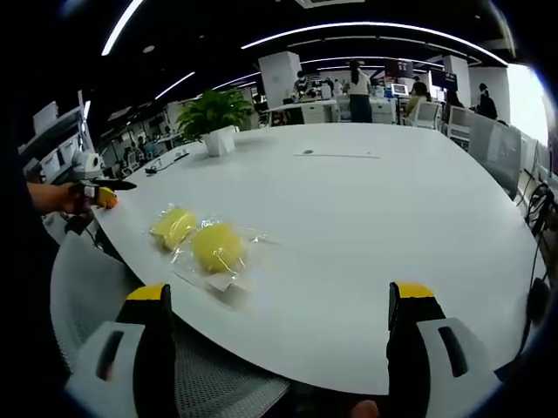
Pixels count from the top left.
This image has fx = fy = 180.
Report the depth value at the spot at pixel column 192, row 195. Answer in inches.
~20.3 inches.

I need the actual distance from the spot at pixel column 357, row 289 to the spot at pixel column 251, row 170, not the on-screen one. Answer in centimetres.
~48.4 centimetres.

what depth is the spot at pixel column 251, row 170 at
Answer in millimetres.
~584 millimetres.

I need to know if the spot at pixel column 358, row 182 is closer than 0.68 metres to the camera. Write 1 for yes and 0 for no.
1

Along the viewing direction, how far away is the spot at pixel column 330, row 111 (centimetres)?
~291.0 centimetres.

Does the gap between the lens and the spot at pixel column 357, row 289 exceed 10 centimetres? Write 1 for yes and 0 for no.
1

